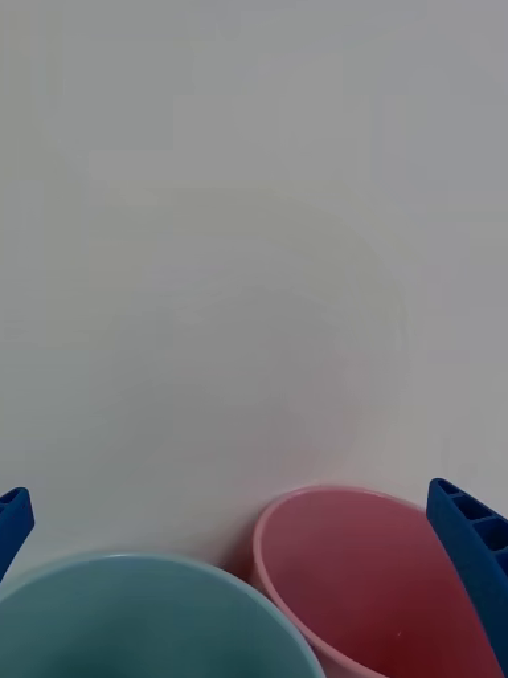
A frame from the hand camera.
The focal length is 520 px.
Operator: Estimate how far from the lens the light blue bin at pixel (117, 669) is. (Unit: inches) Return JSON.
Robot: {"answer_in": 10.6}
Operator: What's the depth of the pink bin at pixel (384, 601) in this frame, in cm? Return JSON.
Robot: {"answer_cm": 37.4}
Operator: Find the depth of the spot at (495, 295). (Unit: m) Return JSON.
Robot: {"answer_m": 0.417}
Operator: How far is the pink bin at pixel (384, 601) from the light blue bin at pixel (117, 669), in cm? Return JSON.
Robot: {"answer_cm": 19.8}
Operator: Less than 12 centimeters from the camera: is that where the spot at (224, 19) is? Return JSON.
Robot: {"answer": false}
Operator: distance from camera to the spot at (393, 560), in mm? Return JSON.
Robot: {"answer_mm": 372}
